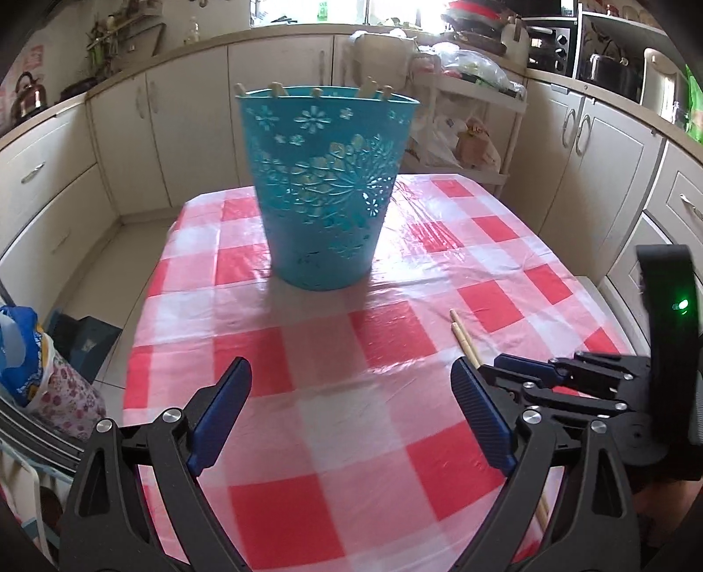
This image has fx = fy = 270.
How far off is the surface at (290, 376) from the blue cut-out bucket located at (327, 188)? I need it in centimeters. A rough figure will do. Just the number. 13
How far apart, point to point, are the surface at (483, 373) and the surface at (254, 504)? I need it in centimeters. A rough figure will do. Just the number. 17
How much is the distance from the surface at (478, 358) to the surface at (143, 128)? I need it in centimeters. A rough figure will do. Just the number. 131
What distance is the surface at (523, 262) from the camera at? I need it in centimeters. A rough figure will do. Just the number. 29
Give me the depth of the surface at (143, 128). I need it in centimeters. A rough figure will do. Just the number. 73
